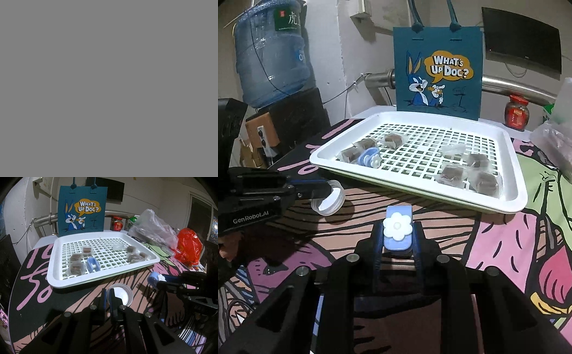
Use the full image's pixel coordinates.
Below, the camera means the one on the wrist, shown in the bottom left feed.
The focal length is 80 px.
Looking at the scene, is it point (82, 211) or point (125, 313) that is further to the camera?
point (82, 211)

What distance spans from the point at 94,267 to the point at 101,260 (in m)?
0.054

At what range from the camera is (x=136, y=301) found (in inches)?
6.19

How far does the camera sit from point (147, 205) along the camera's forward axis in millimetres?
1598

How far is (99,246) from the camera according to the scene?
0.298m

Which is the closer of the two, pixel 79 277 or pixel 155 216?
pixel 79 277

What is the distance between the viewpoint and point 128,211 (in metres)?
1.561

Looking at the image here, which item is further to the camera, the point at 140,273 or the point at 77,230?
the point at 77,230

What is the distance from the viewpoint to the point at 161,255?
33.6 centimetres

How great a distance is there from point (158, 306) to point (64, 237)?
38.6 cm

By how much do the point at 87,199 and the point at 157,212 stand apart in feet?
8.620

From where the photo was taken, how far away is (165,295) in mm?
171

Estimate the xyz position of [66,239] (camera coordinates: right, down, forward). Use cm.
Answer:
(-17.0, -12.0, 29.8)

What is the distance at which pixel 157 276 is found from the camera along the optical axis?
0.465ft

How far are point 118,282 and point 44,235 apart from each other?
2.259 ft

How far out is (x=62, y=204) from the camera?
0.899ft

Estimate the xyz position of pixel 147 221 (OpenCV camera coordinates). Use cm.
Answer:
(22.6, -27.2, 38.5)

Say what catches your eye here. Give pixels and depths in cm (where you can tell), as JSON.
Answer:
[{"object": "tablecloth", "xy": [40, 294], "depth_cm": 13.5}, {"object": "white lattice tray", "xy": [57, 253], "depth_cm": 21.2}, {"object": "pale blue clip", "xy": [93, 264], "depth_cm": 18.8}, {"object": "teal bag", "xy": [81, 209], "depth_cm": 34.4}, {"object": "red bag", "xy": [188, 246]}]
